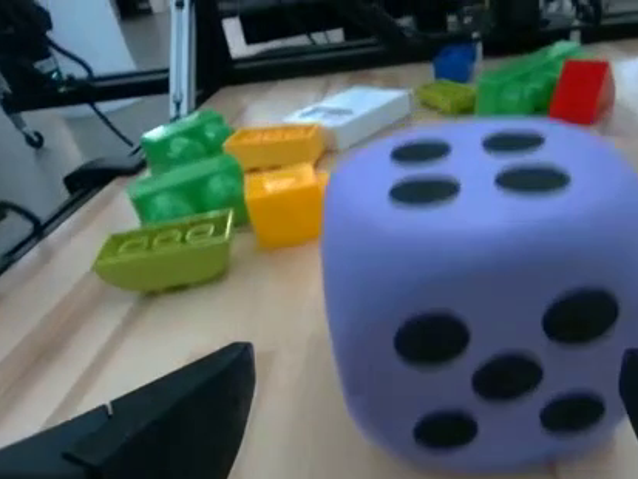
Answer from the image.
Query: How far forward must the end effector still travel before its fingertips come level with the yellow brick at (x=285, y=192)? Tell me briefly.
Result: Close to 15.7 centimeters.
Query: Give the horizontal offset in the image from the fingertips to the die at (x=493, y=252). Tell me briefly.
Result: Looks like 1.0 centimeters to the right.
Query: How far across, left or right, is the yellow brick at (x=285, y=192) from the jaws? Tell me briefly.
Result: About 6.6 centimeters to the left.
